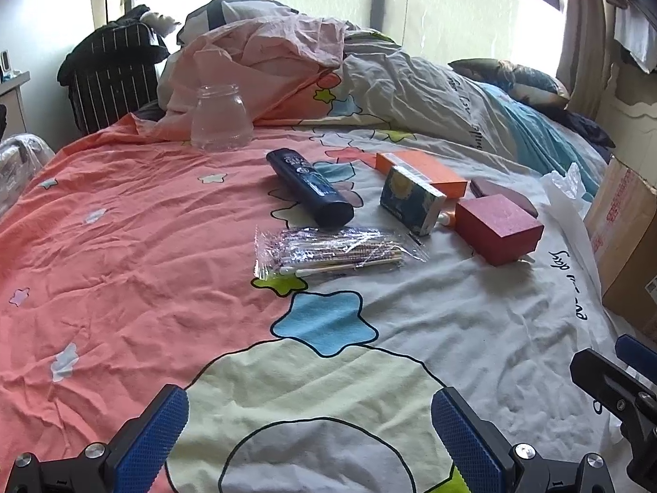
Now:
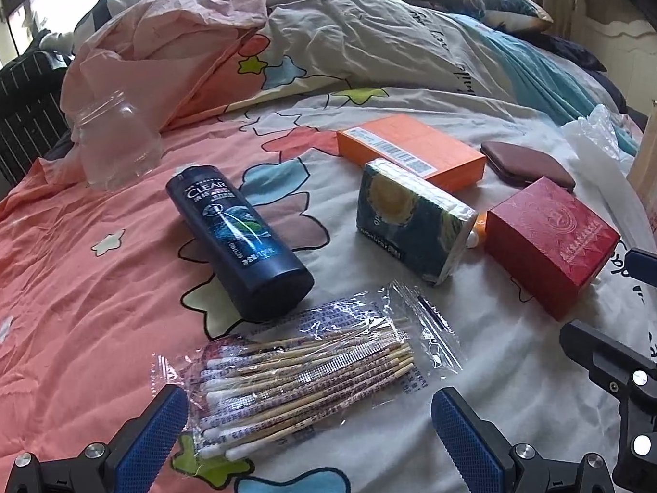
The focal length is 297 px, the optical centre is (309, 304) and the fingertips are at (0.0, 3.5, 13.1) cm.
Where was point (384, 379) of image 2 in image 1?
[385, 259]
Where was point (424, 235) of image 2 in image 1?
[415, 203]
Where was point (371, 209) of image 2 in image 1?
[390, 190]
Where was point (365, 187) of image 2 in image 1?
[388, 178]
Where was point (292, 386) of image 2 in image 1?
[337, 251]
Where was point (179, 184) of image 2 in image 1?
[277, 155]
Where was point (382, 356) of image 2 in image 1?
[385, 251]
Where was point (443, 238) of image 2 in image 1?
[425, 204]
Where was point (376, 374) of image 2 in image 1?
[381, 256]
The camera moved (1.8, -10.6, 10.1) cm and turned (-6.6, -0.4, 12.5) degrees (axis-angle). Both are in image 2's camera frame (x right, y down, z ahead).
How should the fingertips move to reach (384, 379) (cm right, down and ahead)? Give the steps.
Match in image 1: (385, 259)
Lens distortion: small
Without the rotation = (385, 259) rotated by (6.6, 0.4, -12.5) degrees = (374, 207)
Parallax in y = 207 − 379 = -172 px
Pixels from centre = 207 − 304 = -97 px
Depth = (focal length × move down − pixels from centre × move ahead) / parallax = (297 × (-10.6) − (-97) × 10.1) / (-172) = (-3148.2 − (-979.7)) / (-172) = -2168.5 / (-172) = 12.6 cm
Right of the camera ≈ 3.3 cm
Down from the camera ≈ 3.4 cm
Offset = (right, down, depth) − fingertips = (3.3, 3.4, 12.6) − (0.0, 3.5, 13.1) = (3.3, -0.1, -0.5) cm
Is that point where the fingertips would close? maybe
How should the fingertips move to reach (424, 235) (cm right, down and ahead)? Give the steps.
Match in image 1: (415, 203)
Lens distortion: too large to triangulate
Depth ≈ 13.9 cm
Right of the camera ≈ 5.8 cm
Down from the camera ≈ -3.5 cm
Offset = (right, down, depth) − fingertips = (5.8, -3.5, 13.9) − (0.0, 3.5, 13.1) = (5.8, -7.0, 0.8) cm
Is that point where the fingertips would close? no
